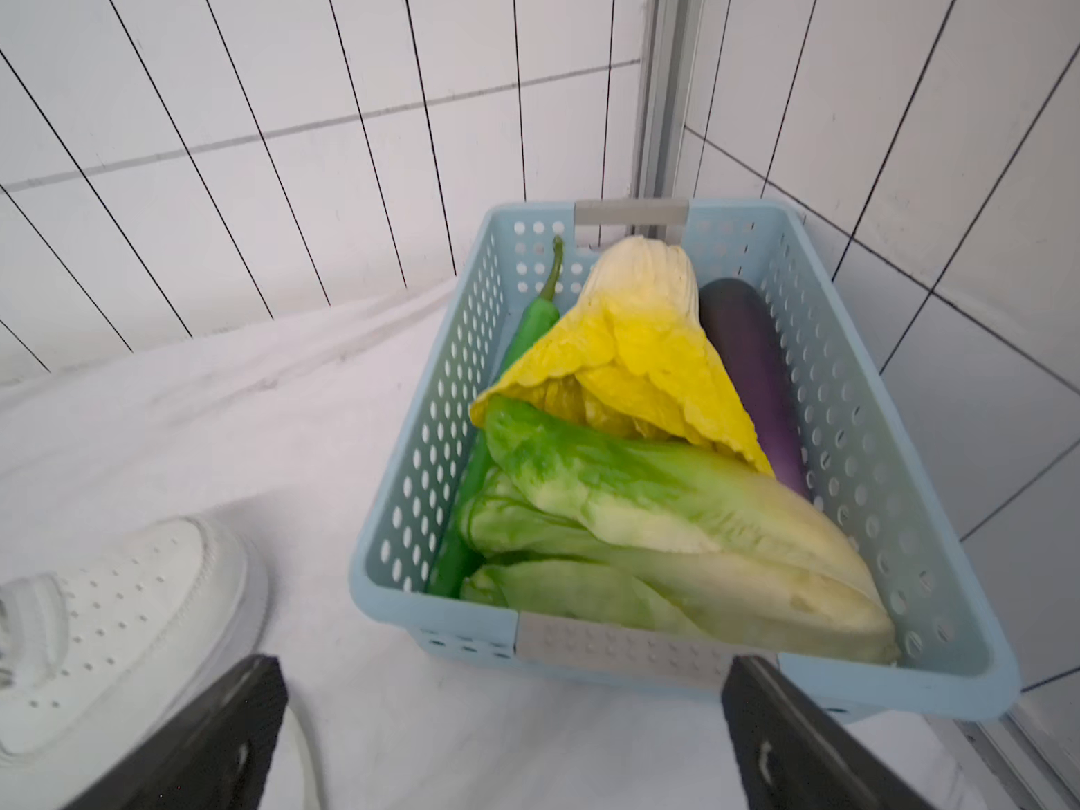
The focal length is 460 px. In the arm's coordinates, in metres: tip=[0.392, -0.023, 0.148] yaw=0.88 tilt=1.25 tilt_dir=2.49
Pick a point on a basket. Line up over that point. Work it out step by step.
Basket: at (957, 672)
Spot straight below the gripper: (537, 798)
Gap right in the image ≈ 0.132 m
Gap up in the image ≈ 0.019 m
Image right, in the arm's axes = (cos(yaw), sin(yaw)) = (cos(0.88), sin(0.88)) = (0.637, 0.771)
Image up, in the arm's axes = (-sin(yaw), cos(yaw)) = (-0.771, 0.637)
Move = gap right × image right + gap up × image up = 0.132 × (0.637, 0.771) + 0.019 × (-0.771, 0.637) = (0.069, 0.114) m
Target = tip + move = (0.392, -0.023) + (0.069, 0.114) = (0.461, 0.091) m
Distance to move = √(0.069² + 0.114²) = 0.133 m
Lined up before moving (within 0.02 m)? 0.133 ≥ 0.02, so no
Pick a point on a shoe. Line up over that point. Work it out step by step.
Shoe: at (7, 701)
Spot straight below the gripper: (537, 798)
Gap right in the image ≈ -0.205 m
Gap up in the image ≈ 0.022 m
Image right, in the arm's axes = (cos(yaw), sin(yaw)) = (cos(0.88), sin(0.88)) = (0.637, 0.771)
Image up, in the arm's axes = (-sin(yaw), cos(yaw)) = (-0.771, 0.637)
Move = gap right × image right + gap up × image up = -0.205 × (0.637, 0.771) + 0.022 × (-0.771, 0.637) = (-0.148, -0.144) m
Target = tip + move = (0.392, -0.023) + (-0.148, -0.144) = (0.244, -0.167) m
Distance to move = √((-0.148)² + (-0.144)²) = 0.206 m
Lined up before moving (within 0.02 m)? 0.206 ≥ 0.02, so no
